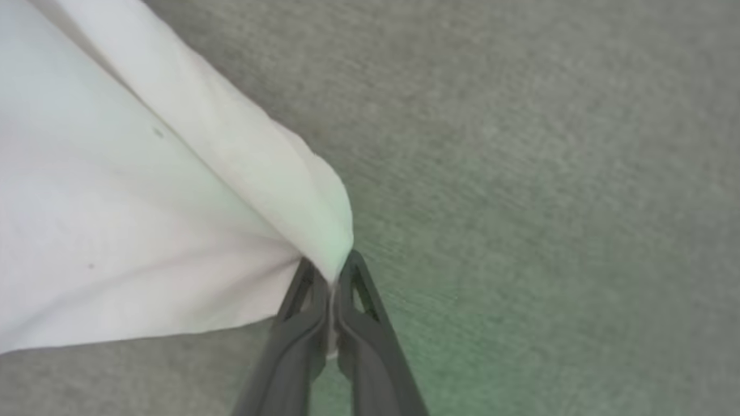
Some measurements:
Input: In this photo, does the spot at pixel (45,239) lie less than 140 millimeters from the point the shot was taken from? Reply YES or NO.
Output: YES
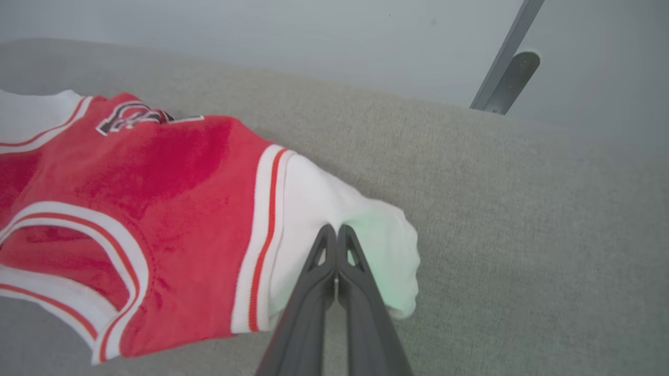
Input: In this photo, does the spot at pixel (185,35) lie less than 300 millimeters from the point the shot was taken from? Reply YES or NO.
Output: NO
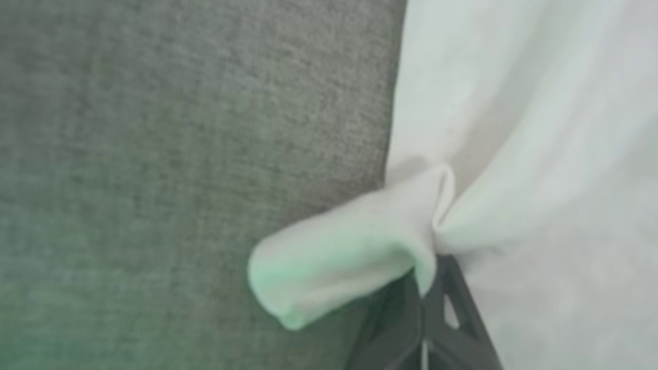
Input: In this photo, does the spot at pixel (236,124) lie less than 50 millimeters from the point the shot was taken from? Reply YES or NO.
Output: NO
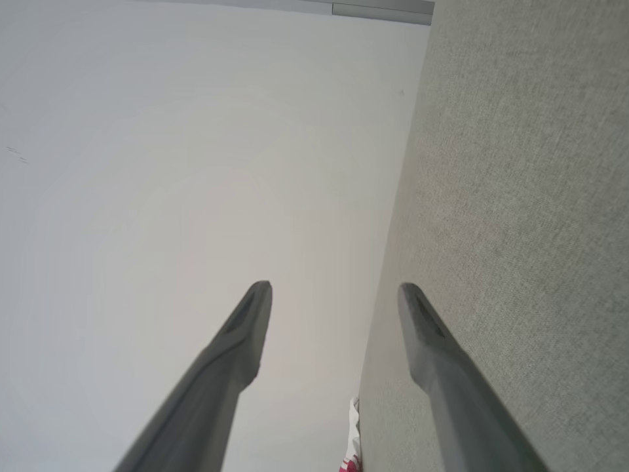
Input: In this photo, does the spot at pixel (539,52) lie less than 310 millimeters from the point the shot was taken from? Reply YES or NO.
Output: YES
